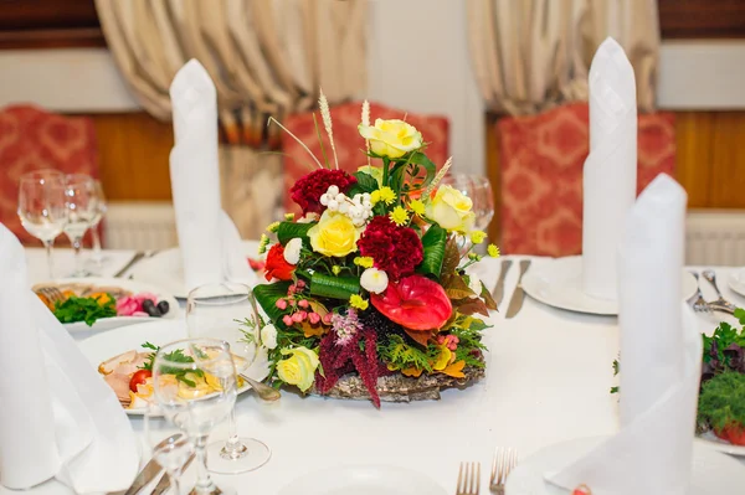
0.1 m wide hole, the folded white napkin at (607, 166) pass or not yes
Exceeds 0.054 m in width: the wine glass at (246, 354)? yes
The flower arrangement at (373, 269) less wide than 0.5 m? yes
What distance separates the appetizer plate at (150, 335) from the camera? ~1.9 m
Need the wine glass at (246, 354)'s length. ~0.2 m
Bigger in real life: the folded white napkin at (607, 166) or the red carnation at (318, 187)? the folded white napkin
